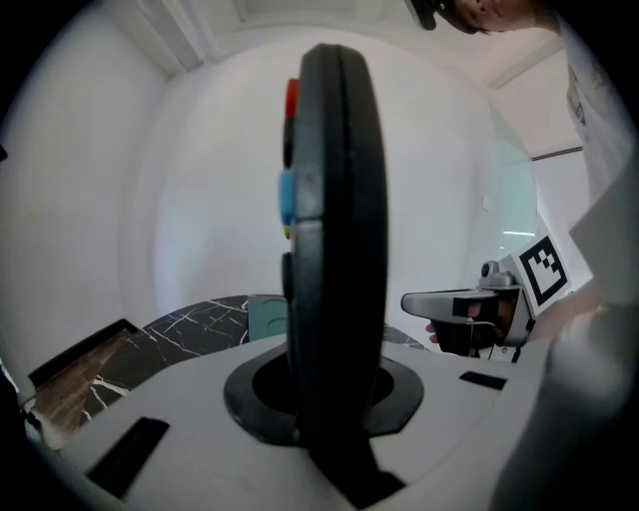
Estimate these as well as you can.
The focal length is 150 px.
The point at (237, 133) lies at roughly 51 cm from the camera.
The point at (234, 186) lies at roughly 55 cm from the camera.
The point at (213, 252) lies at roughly 58 cm from the camera.
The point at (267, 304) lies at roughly 37 cm from the camera.
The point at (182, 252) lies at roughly 57 cm from the camera.
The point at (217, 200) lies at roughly 55 cm from the camera.
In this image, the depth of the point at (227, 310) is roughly 39 cm.
